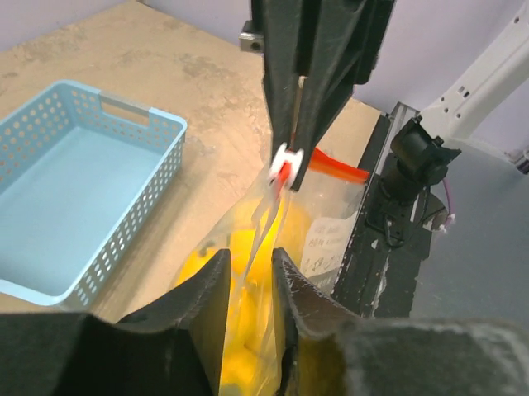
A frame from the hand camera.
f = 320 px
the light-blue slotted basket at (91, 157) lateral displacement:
Left by 26.6cm.
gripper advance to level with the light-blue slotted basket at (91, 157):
30.5cm.
